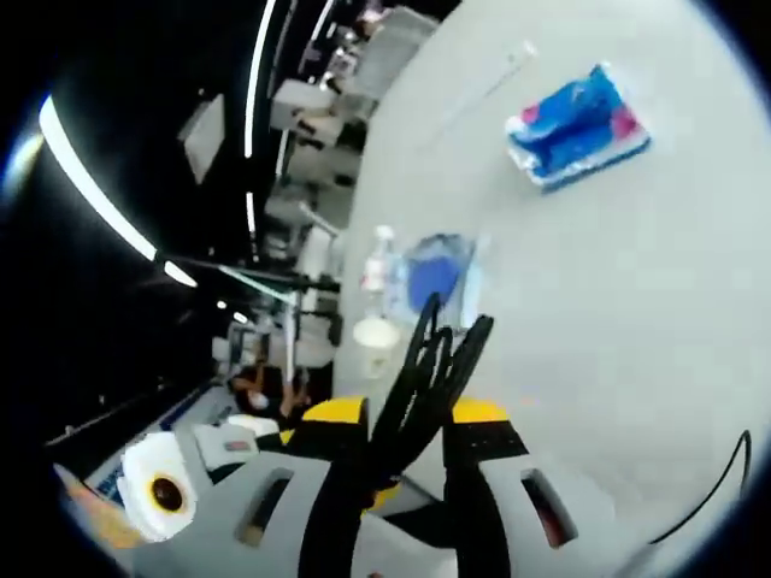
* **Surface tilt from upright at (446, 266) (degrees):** 87 deg
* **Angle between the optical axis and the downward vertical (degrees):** 67 deg
